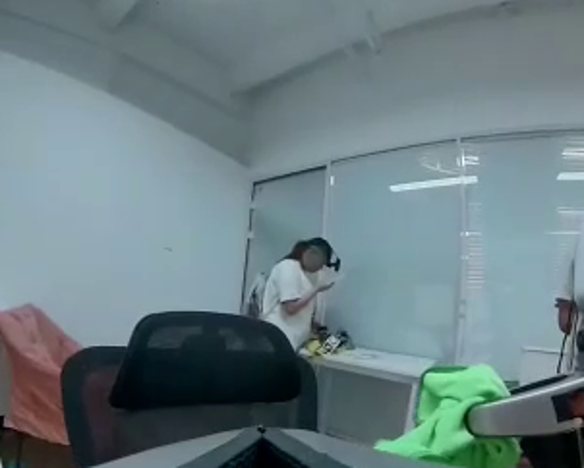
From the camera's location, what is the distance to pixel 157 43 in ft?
8.17

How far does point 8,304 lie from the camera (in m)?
1.27

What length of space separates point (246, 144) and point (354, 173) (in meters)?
1.39

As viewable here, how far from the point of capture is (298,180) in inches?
118.28

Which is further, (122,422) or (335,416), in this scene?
(335,416)

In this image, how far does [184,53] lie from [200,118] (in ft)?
2.43

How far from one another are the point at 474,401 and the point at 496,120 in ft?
8.53

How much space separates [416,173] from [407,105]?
662mm

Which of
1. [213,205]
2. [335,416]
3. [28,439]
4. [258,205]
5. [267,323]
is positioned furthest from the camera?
[258,205]

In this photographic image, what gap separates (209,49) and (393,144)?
206.6cm

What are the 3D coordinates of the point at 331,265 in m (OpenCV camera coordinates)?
(0.263, 0.206, 1.916)

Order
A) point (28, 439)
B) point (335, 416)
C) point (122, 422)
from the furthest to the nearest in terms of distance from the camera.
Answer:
point (335, 416) > point (28, 439) > point (122, 422)

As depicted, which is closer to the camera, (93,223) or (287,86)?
(93,223)

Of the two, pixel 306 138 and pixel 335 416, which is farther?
pixel 306 138

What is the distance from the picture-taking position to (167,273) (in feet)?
7.58

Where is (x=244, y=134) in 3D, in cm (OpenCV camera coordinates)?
(-53.4, -117.3, 337.5)

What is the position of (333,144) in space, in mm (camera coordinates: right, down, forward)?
(404, -874, 2844)

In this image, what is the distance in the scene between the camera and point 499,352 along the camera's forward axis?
5.494ft

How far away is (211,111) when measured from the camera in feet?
9.83

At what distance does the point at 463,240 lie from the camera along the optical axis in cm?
202.2

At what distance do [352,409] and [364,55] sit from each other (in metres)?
3.33

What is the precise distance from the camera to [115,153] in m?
2.04

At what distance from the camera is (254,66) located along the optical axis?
9.815 ft
